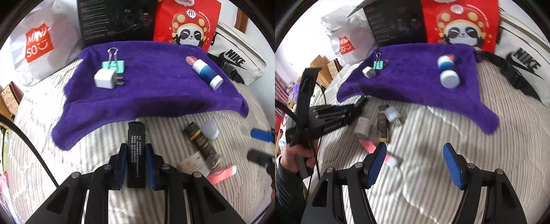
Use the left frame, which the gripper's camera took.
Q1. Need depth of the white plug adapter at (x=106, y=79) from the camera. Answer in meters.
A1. 0.147 m

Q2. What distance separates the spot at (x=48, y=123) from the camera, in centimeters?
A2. 13.8 cm

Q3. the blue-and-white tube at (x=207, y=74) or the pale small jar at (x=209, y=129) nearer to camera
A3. the pale small jar

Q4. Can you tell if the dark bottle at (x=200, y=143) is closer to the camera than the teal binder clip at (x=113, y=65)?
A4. yes

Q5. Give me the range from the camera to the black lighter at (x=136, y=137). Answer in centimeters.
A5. 12.1 cm

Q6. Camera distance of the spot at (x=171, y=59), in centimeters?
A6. 23.0 cm

